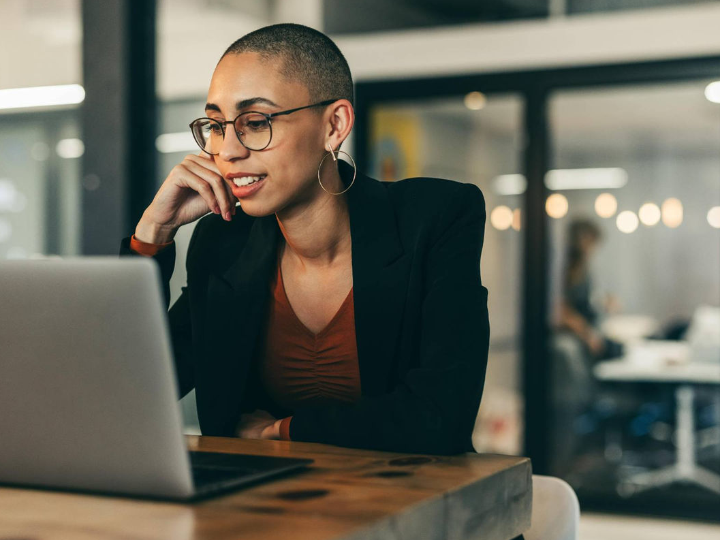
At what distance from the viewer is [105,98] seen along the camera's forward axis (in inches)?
117

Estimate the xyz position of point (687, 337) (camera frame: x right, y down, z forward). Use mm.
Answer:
(1749, 360, 4995)

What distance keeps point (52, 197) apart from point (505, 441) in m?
2.99

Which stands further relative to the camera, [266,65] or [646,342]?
[646,342]

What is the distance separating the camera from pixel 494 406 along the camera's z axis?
18.3ft

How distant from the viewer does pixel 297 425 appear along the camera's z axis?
4.25ft

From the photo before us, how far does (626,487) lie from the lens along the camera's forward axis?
5072mm

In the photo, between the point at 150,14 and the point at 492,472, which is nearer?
the point at 492,472

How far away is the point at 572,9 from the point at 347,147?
4.71 feet

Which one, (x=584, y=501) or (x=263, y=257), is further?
(x=584, y=501)

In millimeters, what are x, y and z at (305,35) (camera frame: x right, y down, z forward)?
(-94, -407, 1626)

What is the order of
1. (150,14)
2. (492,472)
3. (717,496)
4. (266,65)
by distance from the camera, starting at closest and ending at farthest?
1. (492,472)
2. (266,65)
3. (150,14)
4. (717,496)

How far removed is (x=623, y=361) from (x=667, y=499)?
772mm

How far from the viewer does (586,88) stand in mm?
4983

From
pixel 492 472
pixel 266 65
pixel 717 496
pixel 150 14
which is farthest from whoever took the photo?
pixel 717 496

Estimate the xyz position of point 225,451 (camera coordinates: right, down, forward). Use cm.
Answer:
(-17, 23, 119)

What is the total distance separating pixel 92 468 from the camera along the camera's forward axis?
3.01 feet

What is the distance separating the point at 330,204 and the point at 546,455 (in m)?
3.80

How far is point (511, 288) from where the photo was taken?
531cm

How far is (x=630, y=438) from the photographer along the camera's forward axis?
5237 mm

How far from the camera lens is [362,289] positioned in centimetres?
156

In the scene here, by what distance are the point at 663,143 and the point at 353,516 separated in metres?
4.60

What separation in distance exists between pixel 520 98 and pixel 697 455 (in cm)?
214
